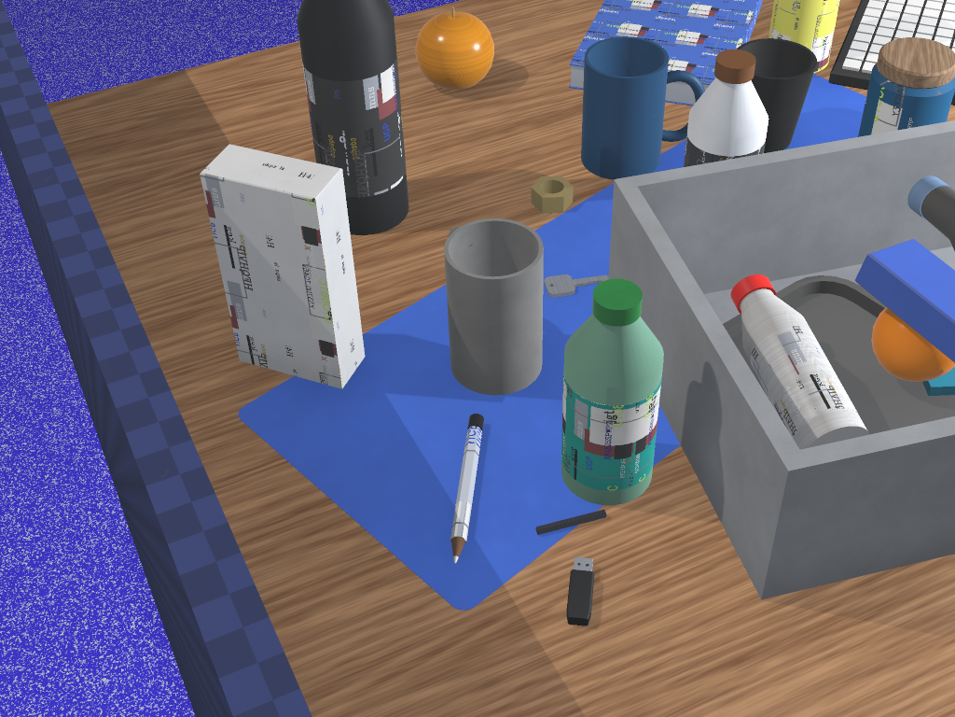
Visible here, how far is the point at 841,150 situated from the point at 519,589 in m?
0.416

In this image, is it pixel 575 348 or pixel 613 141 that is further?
pixel 613 141

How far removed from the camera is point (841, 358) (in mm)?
934

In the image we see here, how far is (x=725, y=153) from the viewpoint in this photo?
38.14 inches

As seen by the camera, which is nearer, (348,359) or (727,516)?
(727,516)

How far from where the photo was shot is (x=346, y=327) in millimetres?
911

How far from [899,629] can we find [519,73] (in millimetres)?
716

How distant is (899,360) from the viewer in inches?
34.30

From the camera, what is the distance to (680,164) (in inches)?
44.82

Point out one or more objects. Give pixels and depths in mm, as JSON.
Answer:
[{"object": "key", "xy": [568, 284], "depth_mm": 1010}, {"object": "nut", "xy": [551, 194], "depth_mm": 1081}]

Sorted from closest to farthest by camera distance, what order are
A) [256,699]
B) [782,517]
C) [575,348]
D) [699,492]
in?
[256,699]
[782,517]
[575,348]
[699,492]

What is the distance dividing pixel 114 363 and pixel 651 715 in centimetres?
40.9

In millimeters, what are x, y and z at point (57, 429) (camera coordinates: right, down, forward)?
(-617, 105, 1823)

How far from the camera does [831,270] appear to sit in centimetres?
101.5

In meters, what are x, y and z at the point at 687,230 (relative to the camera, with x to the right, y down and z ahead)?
(0.161, -0.098, 0.948)

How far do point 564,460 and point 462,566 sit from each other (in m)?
0.102

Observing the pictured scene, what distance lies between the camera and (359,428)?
90.1 centimetres

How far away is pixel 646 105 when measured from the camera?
3.525ft
